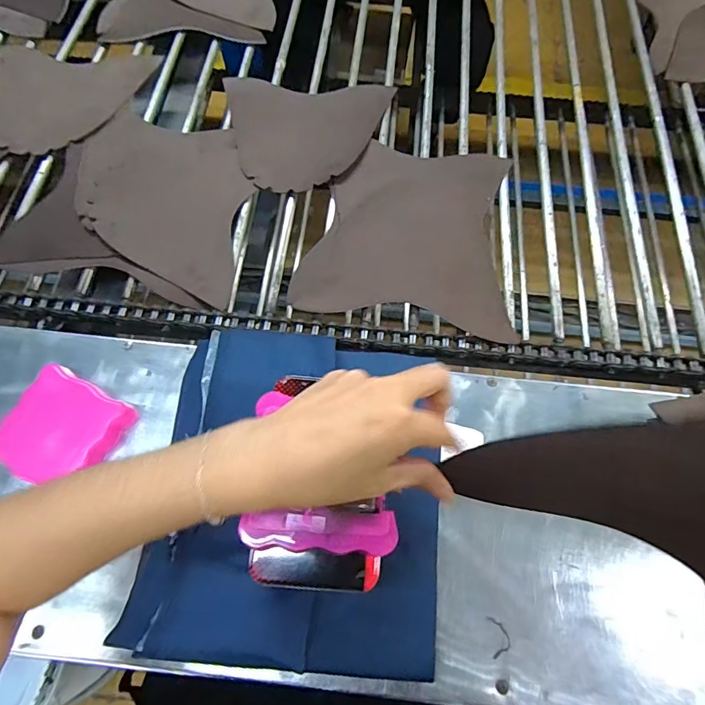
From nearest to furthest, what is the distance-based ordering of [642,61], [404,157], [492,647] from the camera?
[492,647], [404,157], [642,61]

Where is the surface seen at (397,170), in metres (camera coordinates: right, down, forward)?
(0.062, -0.252, 0.622)

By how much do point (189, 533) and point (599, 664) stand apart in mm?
377

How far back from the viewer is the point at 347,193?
604 mm

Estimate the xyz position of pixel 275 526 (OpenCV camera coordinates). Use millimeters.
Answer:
(-52, 118, 306)

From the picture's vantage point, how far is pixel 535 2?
774mm

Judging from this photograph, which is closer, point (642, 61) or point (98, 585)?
point (98, 585)

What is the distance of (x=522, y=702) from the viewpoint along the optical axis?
1.240 feet

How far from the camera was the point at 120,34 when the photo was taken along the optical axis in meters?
0.719

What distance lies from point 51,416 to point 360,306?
341 mm

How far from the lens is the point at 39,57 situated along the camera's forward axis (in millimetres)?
702

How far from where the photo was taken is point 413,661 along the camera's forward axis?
37.3 centimetres

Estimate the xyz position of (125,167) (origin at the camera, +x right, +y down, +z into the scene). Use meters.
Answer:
(-0.308, -0.251, 0.613)

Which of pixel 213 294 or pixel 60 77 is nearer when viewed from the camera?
pixel 213 294

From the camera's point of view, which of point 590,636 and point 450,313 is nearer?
point 590,636

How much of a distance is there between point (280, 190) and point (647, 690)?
2.128 ft

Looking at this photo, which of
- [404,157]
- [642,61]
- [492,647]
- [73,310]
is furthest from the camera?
[642,61]

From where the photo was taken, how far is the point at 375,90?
686 mm

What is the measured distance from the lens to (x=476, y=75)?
27.41 inches

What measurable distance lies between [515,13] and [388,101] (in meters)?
0.303

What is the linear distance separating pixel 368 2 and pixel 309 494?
34.12 inches

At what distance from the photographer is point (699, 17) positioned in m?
0.754

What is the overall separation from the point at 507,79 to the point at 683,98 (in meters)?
0.268
